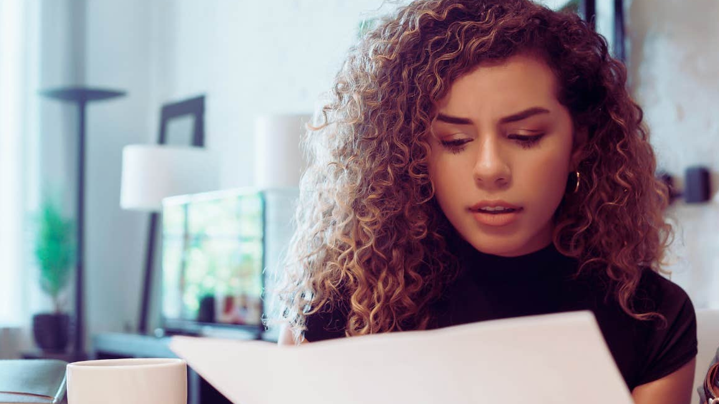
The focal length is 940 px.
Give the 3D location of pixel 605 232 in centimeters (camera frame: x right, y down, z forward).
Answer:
(32, 4, 119)

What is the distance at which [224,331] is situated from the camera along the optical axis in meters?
3.73

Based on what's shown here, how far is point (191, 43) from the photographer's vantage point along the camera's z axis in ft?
16.4

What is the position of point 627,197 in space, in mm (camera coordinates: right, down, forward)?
(353, -5, 1219)

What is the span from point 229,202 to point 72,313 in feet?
4.85

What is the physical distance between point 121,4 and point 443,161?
4524 millimetres

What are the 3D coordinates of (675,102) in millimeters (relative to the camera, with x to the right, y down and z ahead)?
(883, -278, 2586)

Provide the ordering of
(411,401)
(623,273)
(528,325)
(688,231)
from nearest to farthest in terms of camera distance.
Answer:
(528,325) < (411,401) < (623,273) < (688,231)

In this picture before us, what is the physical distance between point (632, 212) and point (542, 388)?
2.84 feet

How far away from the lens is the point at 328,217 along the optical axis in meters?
1.27

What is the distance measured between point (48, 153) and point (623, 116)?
163 inches

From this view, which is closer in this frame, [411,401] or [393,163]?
[411,401]

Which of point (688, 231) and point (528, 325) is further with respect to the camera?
point (688, 231)

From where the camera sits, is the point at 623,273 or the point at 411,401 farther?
the point at 623,273

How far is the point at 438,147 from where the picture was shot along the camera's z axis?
1.12 m

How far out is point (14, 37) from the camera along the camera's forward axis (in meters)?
4.85

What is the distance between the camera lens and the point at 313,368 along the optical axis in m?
0.46

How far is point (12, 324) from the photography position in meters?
4.70

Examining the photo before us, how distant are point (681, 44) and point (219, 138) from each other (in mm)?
2660

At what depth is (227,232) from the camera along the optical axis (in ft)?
12.5

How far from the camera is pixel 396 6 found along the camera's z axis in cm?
140

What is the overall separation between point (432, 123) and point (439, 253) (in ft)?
0.58

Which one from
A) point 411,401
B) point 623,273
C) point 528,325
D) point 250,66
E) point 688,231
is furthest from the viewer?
point 250,66
